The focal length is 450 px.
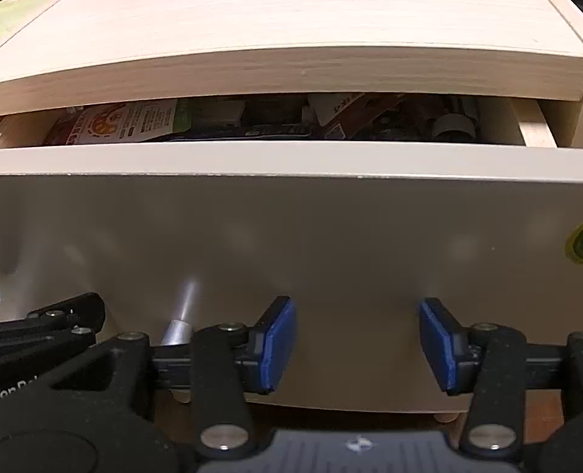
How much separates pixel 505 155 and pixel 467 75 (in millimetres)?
81

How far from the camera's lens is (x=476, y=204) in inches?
4.39

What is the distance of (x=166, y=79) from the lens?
0.666 ft

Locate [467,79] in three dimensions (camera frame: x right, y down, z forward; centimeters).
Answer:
(7.2, -6.4, 17.5)

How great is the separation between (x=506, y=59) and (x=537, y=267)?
0.092 meters

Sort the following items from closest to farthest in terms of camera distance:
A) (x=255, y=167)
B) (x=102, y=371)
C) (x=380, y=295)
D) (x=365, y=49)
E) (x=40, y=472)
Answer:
1. (x=40, y=472)
2. (x=102, y=371)
3. (x=255, y=167)
4. (x=380, y=295)
5. (x=365, y=49)

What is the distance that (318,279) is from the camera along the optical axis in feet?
0.467

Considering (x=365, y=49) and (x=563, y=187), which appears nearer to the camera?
(x=563, y=187)

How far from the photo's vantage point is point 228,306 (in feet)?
0.526

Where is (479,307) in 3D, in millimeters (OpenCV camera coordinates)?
(60, 24, 142)

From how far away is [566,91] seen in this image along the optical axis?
0.167m

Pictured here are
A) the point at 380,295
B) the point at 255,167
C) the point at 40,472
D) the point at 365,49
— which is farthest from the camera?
the point at 365,49

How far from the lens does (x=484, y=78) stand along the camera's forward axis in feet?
0.568

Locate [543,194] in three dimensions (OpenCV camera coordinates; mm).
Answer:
(63, -10, 106)

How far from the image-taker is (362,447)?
5.8cm

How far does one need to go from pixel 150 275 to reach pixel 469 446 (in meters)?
0.122

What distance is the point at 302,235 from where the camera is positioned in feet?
0.424

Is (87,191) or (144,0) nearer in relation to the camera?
(87,191)

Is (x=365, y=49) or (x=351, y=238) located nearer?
(x=351, y=238)

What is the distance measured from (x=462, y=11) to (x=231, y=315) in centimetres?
16.8

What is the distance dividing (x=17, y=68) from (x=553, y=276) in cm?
28.2

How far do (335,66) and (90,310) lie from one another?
0.136 metres

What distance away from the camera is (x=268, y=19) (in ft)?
0.675
